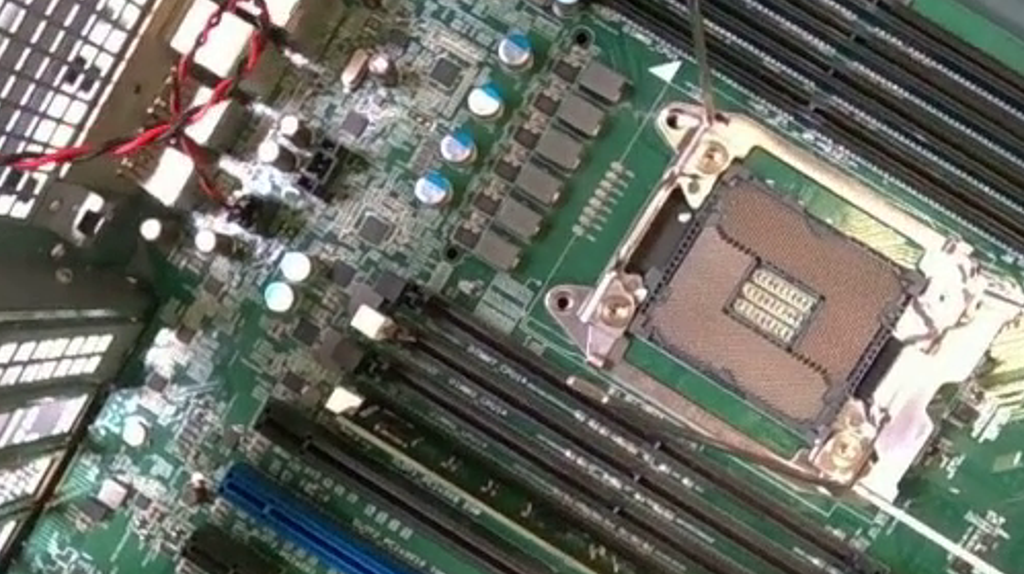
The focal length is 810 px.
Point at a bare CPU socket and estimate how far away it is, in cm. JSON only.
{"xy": [778, 296], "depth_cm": 21.3}
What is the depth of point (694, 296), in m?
0.212
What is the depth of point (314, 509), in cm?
22.3
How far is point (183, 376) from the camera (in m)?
0.226
